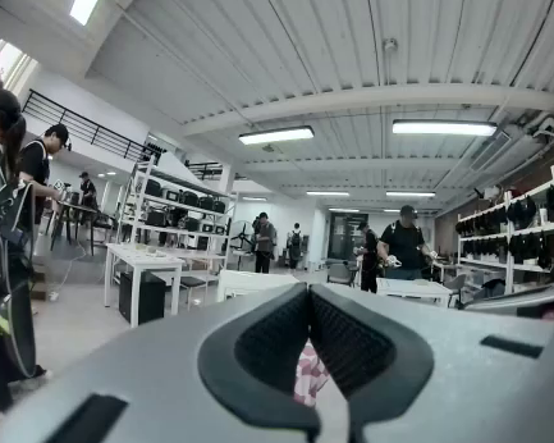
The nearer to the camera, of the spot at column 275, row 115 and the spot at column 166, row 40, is the spot at column 166, row 40.
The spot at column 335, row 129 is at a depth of 2.7 m.
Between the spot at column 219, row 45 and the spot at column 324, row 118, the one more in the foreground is the spot at column 219, row 45.
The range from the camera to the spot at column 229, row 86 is 2.1 m.
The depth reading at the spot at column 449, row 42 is 0.8 m.
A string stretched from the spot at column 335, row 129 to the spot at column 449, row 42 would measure 2.0 m.
